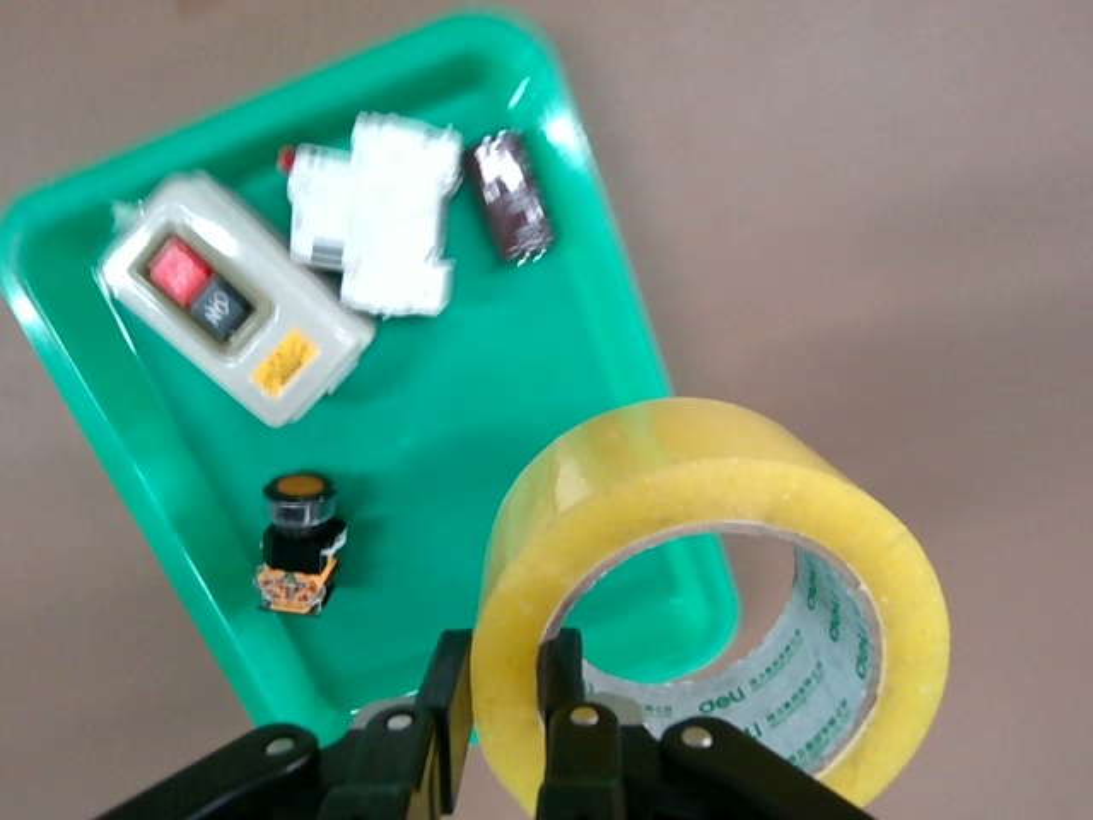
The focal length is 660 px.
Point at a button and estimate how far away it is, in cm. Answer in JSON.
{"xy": [180, 272], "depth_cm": 26.4}
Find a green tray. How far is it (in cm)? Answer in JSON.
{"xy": [540, 345], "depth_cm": 32.8}
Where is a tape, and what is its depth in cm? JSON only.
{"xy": [841, 687], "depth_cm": 16.8}
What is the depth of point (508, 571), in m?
0.138
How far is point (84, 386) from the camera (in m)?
0.301
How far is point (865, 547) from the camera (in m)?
0.138
